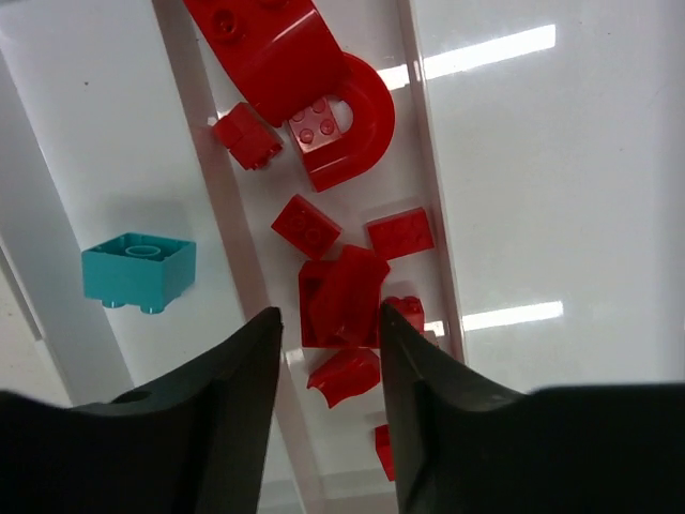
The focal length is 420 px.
Operator: Is the small red plastic brick at x=400, y=235 right of the gripper or left of it?
Robot: right
Operator: Does the TCP fall short of the small red plastic brick at x=400, y=235 after 2 centimeters along its heading? Answer yes or no.
Robot: yes
Operator: What's the lateral misalignment of the small red block at x=350, y=374 relative to the jaws? In cm, please.
Robot: right 0.8 centimeters
